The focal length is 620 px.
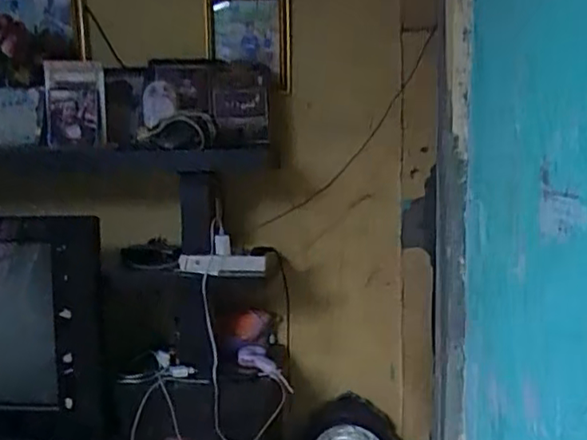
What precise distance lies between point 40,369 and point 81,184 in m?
0.980

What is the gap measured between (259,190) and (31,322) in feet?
3.808

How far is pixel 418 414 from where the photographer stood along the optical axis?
1917 mm

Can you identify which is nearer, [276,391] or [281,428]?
[276,391]

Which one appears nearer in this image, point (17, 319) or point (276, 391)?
point (276, 391)

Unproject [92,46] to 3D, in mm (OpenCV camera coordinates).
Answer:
(-514, -443, 1610)

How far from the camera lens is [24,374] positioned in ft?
7.316

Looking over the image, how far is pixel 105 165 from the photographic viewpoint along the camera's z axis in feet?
4.965

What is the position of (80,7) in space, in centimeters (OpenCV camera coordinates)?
(-53.1, -53.0, 157.3)

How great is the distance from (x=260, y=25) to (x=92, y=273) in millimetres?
675

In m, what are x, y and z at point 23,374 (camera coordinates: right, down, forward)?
(-0.960, 0.549, 2.229)

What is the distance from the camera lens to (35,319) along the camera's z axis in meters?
2.147

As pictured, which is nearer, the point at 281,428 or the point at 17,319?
the point at 281,428

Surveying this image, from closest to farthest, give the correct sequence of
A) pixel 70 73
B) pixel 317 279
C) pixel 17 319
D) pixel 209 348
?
pixel 70 73 → pixel 209 348 → pixel 317 279 → pixel 17 319

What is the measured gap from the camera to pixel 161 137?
4.542ft

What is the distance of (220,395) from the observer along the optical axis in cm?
153.0

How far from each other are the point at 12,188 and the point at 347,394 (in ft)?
3.552

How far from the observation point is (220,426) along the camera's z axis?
5.009 ft

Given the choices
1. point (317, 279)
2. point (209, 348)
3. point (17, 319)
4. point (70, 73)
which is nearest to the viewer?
point (70, 73)

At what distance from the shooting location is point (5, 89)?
147.9 centimetres

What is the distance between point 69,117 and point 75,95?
0.196 ft

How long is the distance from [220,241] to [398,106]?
559mm

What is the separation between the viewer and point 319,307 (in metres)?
1.811
